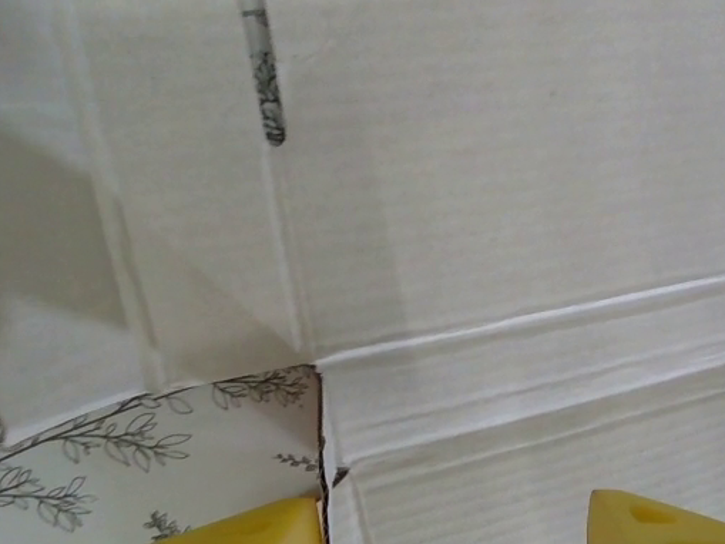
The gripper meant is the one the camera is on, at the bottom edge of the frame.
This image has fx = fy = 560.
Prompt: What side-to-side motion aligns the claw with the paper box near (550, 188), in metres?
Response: Looks like 0.023 metres right.

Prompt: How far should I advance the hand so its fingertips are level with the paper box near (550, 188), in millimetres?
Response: It's 60 millimetres.

